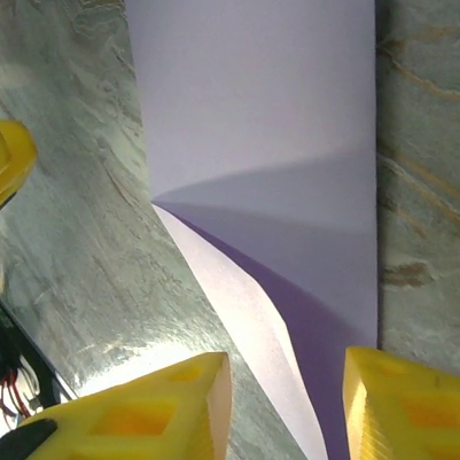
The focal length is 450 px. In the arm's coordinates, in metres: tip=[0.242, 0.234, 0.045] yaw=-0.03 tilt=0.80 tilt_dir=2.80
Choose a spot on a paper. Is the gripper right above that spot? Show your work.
Paper: at (259, 76)
Spot straight below the gripper: (371, 318)
Offset right in the image ≈ -0.037 m
Offset up in the image ≈ 0.062 m
Image right, in the arm's axes = (cos(yaw), sin(yaw)) = (cos(-0.03), sin(-0.03)) = (1.000, -0.030)
Image up, in the arm's axes = (-sin(yaw), cos(yaw)) = (0.030, 1.000)
Move = offset right * image right + offset up * image up = -0.037 * (1.000, -0.030) + 0.062 * (0.030, 1.000) = (-0.035, 0.063) m
Target = tip + move = (0.242, 0.234) + (-0.035, 0.063) = (0.207, 0.297) m
Distance to move = sqrt((-0.035)^2 + 0.063^2) = 0.072 m
Lined up (within 0.02 m)? 0.072 >= 0.02, so no
